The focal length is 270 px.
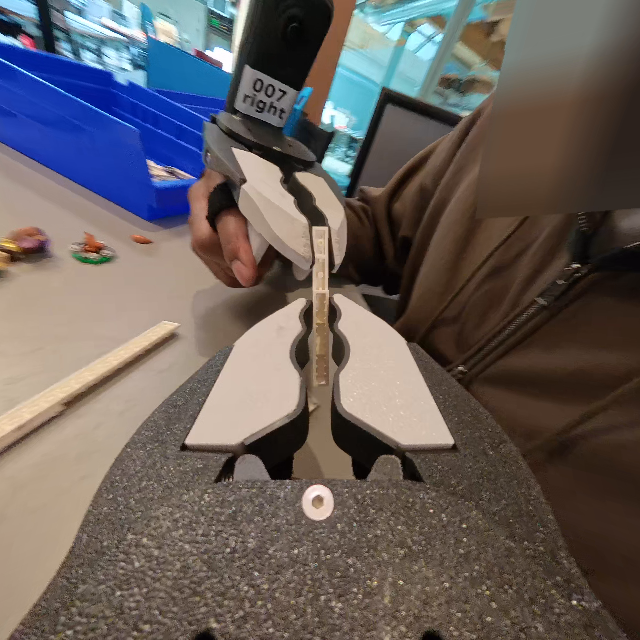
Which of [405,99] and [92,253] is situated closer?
[92,253]

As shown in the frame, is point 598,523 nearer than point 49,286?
Yes

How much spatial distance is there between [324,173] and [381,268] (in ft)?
0.754

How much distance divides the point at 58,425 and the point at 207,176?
7.08 inches

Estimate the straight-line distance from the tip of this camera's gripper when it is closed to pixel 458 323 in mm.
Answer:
186

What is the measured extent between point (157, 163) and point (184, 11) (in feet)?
20.776

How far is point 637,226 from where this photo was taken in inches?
6.86

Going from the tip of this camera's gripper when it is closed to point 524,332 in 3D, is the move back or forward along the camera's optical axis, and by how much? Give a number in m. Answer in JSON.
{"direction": "forward", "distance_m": 0.072}

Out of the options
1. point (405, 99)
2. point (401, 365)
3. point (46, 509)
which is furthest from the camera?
point (405, 99)

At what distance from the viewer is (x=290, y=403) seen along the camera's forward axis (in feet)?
0.240

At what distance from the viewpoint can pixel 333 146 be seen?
4505 millimetres

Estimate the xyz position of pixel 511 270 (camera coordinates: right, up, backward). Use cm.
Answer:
(16.8, 4.3, -23.5)

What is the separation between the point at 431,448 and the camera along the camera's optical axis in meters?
0.063

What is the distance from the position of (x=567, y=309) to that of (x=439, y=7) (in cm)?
492.7

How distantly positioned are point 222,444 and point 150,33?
102.8 cm

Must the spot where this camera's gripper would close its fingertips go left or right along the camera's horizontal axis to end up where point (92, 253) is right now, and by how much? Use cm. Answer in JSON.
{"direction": "left", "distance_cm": 21.2}

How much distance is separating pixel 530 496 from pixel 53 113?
19.21 inches

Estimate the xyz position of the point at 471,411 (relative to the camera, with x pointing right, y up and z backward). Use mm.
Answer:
(40, -24, -71)

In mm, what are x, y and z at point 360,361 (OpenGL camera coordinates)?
(13, -14, -87)

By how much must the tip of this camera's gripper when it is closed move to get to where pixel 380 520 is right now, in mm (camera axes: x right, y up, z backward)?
(11, -45, 97)

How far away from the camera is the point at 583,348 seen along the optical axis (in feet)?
0.609

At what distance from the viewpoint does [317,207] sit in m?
0.155

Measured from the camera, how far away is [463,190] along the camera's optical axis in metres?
0.285

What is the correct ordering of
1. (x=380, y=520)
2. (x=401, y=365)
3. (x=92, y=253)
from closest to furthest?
(x=380, y=520)
(x=401, y=365)
(x=92, y=253)

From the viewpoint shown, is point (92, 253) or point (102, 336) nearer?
point (102, 336)

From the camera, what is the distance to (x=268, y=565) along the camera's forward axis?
4.2cm

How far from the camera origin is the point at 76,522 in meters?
0.125
